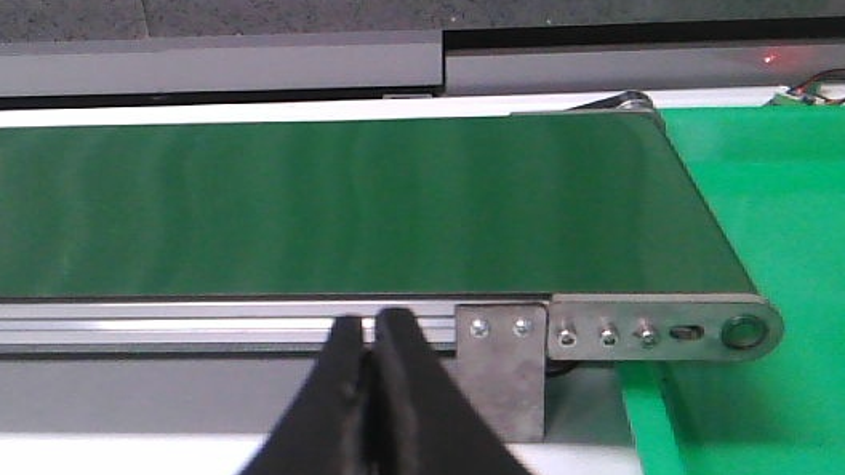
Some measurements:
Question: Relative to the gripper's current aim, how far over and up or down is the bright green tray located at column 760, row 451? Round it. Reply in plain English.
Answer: Shift 15 centimeters to the right and 14 centimeters down.

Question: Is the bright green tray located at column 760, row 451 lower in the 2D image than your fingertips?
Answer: Yes.

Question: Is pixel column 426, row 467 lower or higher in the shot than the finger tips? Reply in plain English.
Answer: Pixel column 426, row 467 is lower in the shot.

